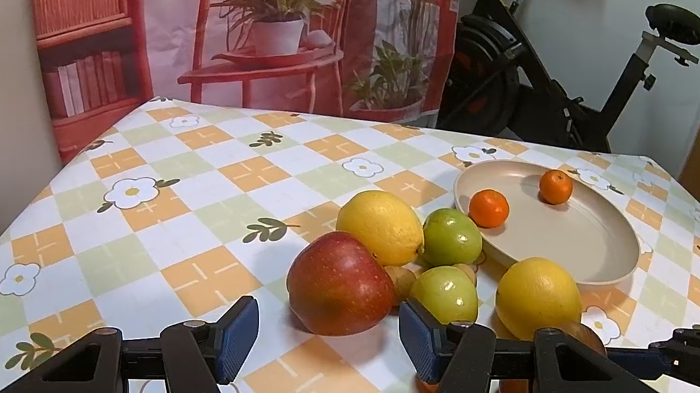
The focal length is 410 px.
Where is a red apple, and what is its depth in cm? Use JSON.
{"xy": [339, 290], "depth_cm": 21.4}
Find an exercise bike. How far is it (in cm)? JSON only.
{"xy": [485, 98], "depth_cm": 136.3}
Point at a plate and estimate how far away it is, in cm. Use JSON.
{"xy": [584, 234], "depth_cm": 34.8}
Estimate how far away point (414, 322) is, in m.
0.127
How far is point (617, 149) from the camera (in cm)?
125.7
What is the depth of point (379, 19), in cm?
104.4
